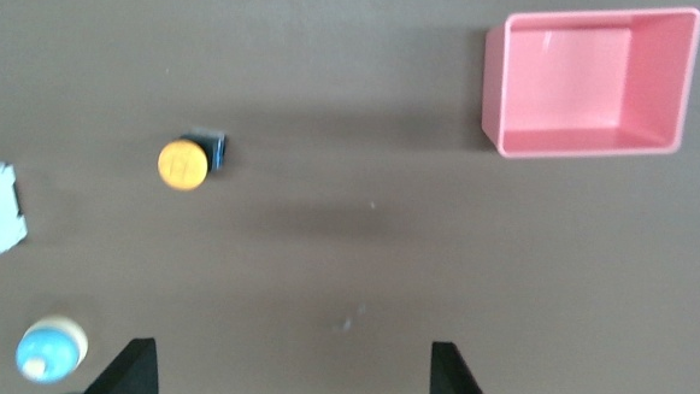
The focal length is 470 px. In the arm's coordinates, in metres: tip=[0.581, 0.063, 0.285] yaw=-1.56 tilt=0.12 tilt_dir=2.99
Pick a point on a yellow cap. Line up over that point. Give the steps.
Yellow cap: pixel (183, 164)
Where the gripper would land: (320, 173)
Error right in the picture ≈ -0.106 m
Error up in the picture ≈ 0.026 m
Picture right, in the arm's axes = (cos(yaw), sin(yaw)) = (cos(-1.56), sin(-1.56)) = (0.011, -1.000)
Picture up, in the arm's axes = (-sin(yaw), cos(yaw)) = (1.000, 0.011)
Move = error right * picture right + error up * picture up = -0.106 * (0.011, -1.000) + 0.026 * (1.000, 0.011) = (0.025, 0.106) m
New position = tip + move = (0.581, 0.063) + (0.025, 0.106) = (0.606, 0.169) m
Distance to move = sqrt(0.025^2 + 0.106^2) = 0.109 m
Lined up to begin with (within 0.02 m)? 0.109 >= 0.02, so no
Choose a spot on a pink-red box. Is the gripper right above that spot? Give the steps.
Pink-red box: pixel (582, 82)
Where the gripper would land: (320, 173)
Error right in the picture ≈ 0.241 m
Error up in the picture ≈ 0.082 m
Picture right, in the arm's axes = (cos(yaw), sin(yaw)) = (cos(-1.56), sin(-1.56)) = (0.011, -1.000)
Picture up, in the arm's axes = (-sin(yaw), cos(yaw)) = (1.000, 0.011)
Move = error right * picture right + error up * picture up = 0.241 * (0.011, -1.000) + 0.082 * (1.000, 0.011) = (0.085, -0.240) m
New position = tip + move = (0.581, 0.063) + (0.085, -0.240) = (0.666, -0.177) m
Distance to move = sqrt(0.085^2 + (-0.240)^2) = 0.255 m
Lined up (within 0.02 m)? 0.255 >= 0.02, so no
